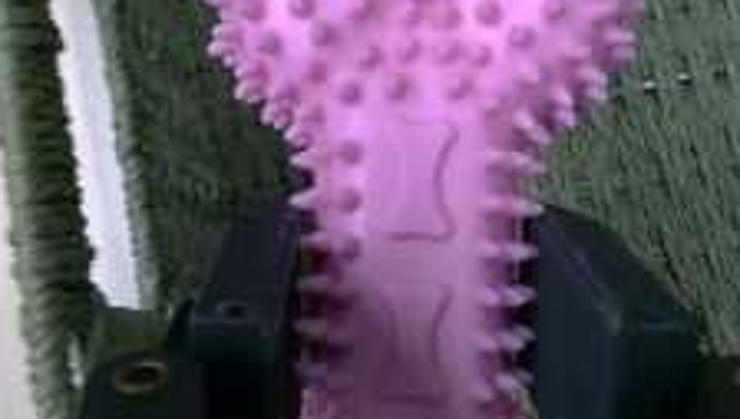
Prompt: How far into the scene is the point at (566, 84), counting from the camera? Report lengths in inches. Round it. Answer in a sentence.
Response: Relative to the camera, the point at (566, 84) sits at a depth of 3 inches.

Prompt: Find the pink spiky bone toy. Give the pixel, then the depth in inches.
Response: (417, 222), 3 inches

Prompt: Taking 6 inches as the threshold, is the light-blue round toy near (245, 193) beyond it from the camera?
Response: This image doesn't seem to have a light-blue round toy in it.

